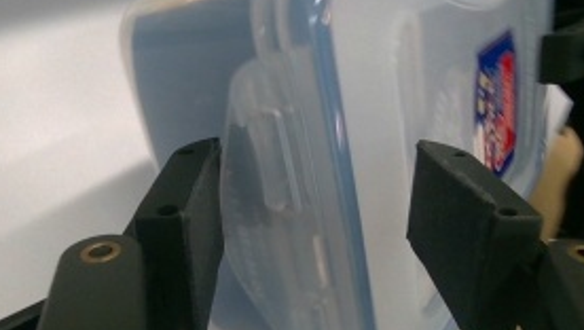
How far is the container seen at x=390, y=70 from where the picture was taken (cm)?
roughly 12.9 cm
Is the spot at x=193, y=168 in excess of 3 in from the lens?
yep
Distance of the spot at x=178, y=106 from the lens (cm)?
roughly 13.6 cm
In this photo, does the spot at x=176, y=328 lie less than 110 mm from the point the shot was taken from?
yep
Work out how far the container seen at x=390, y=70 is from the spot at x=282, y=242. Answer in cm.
roughly 5.6 cm
